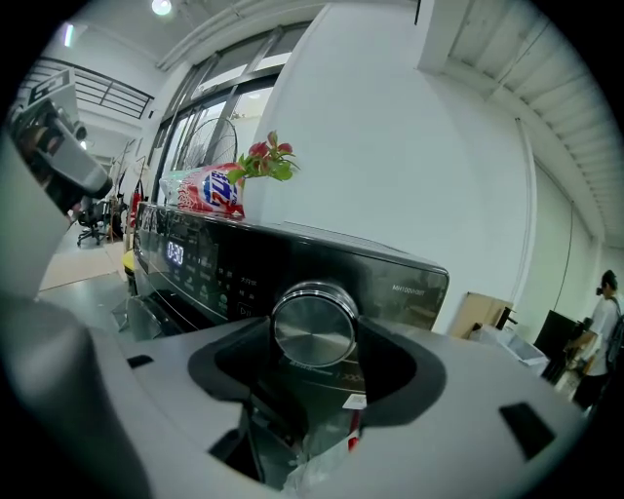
Query: Which is at a greater distance from the camera, the dial at (x=314, y=325) or point (x=341, y=152)? Return JSON.
Result: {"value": "point (x=341, y=152)"}
Query: Which sits closer to the camera, point (x=327, y=354) or point (x=416, y=243), in this frame? Return JSON.
Result: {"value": "point (x=327, y=354)"}
Query: What is the depth value of point (x=180, y=191) (cm)? A rough figure will do. Return JSON.
Result: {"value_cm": 24}
Query: Find the real distance, not the image one, between point (x=416, y=243) and the dial at (x=314, y=325). Measure in cm. A rough figure will do. Return JSON.
Result: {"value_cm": 92}
Query: Of point (x=220, y=154) and point (x=280, y=235), which one is farther from the camera? Return JSON.
Result: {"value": "point (x=220, y=154)"}
Query: Can you tell how far point (x=345, y=231) is from the camera (cm)? A rough figure will do. Return JSON.
Result: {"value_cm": 87}
